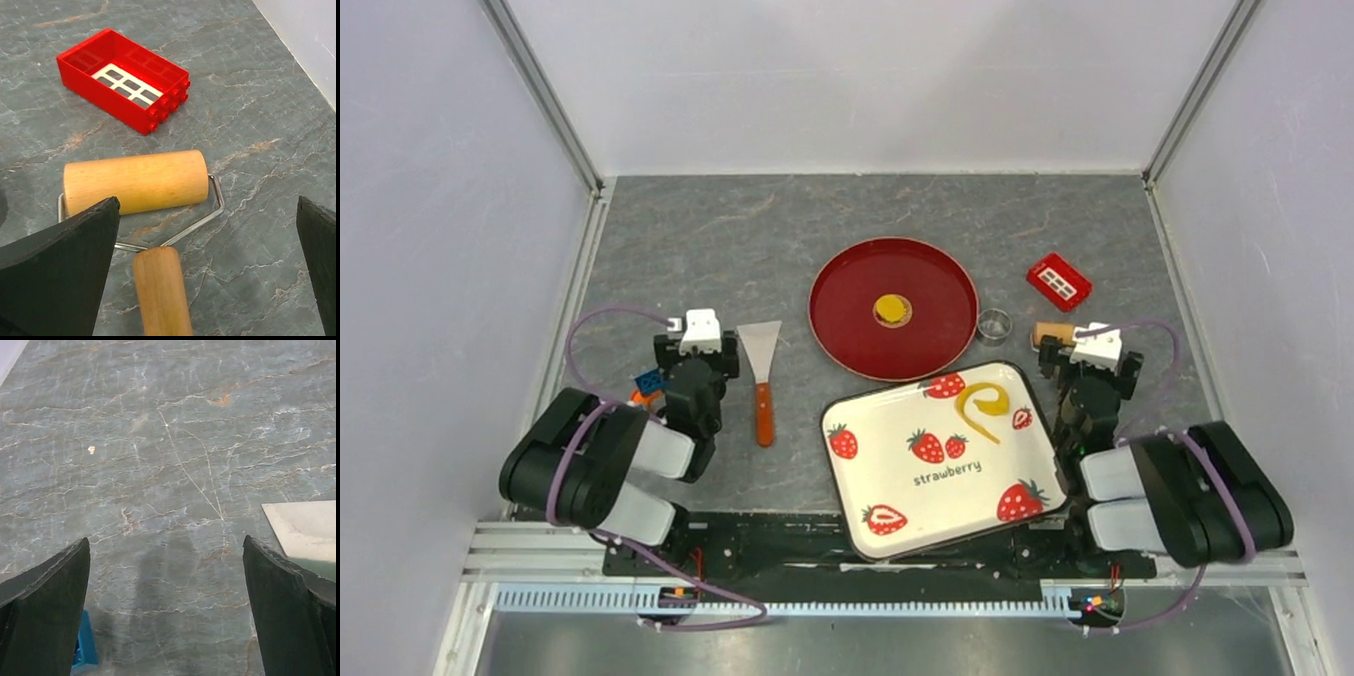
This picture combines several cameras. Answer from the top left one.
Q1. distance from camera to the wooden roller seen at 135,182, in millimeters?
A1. The wooden roller seen at 135,182 is at a depth of 198 mm.

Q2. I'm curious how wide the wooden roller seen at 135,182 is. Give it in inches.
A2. The physical width of the wooden roller seen at 135,182 comes out to 1.5 in.

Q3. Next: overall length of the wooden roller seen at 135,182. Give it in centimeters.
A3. The actual length of the wooden roller seen at 135,182 is close to 9.4 cm.

